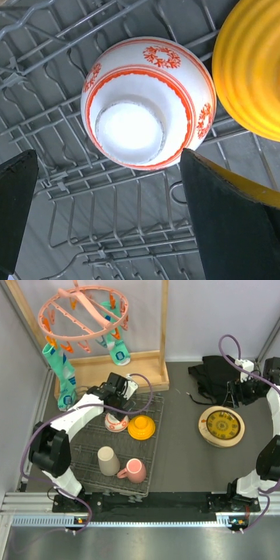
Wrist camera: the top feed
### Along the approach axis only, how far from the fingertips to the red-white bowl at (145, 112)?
2.9 cm.

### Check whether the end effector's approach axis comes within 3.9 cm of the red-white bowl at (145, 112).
Yes.

